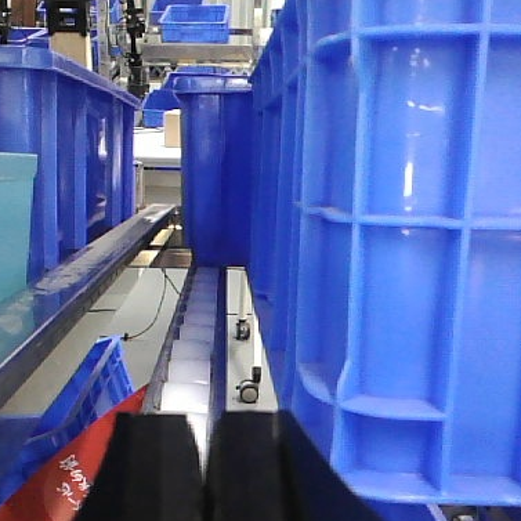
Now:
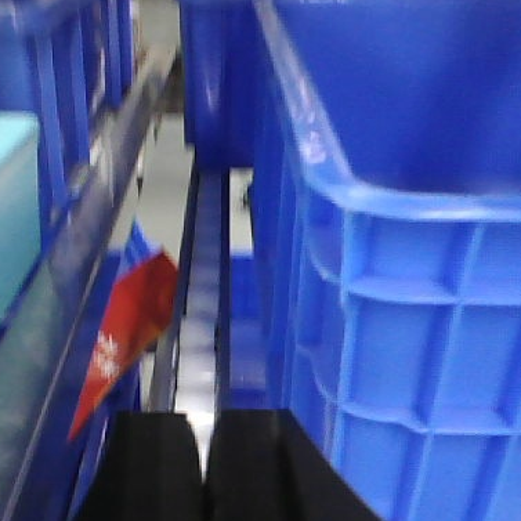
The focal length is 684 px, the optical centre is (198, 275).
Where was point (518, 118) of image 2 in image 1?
hidden
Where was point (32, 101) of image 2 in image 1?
[33, 145]
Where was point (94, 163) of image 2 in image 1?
[89, 246]
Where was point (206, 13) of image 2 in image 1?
[205, 98]
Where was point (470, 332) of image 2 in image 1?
[500, 87]
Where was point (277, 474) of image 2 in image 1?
on the gripper
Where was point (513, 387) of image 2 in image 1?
out of view
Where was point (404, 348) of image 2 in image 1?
[426, 119]
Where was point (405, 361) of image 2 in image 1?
[429, 138]
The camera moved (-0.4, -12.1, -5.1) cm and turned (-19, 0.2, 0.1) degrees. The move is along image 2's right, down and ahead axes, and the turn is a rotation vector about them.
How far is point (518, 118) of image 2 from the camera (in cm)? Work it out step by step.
In image 1: hidden, so can't triangulate
Depth by eye: about 57.5 cm
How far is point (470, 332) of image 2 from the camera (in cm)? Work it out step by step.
In image 1: (500, 87)
Lens distortion: small
Without the rotation = (500, 87) rotated by (19, -0.2, -0.1) degrees = (547, -193)
Parallax in y = -193 - 332 = -525 px
Pixels from centre = -193 - 275 = -468 px
Depth = (focal length * move down - pixels from centre * move ahead) / parallax = (684 * (-12.1) - (-468) * (-5.1)) / (-525) = (-8276.4 - 2386.8) / (-525) = -10663.2 / (-525) = 20.3 cm
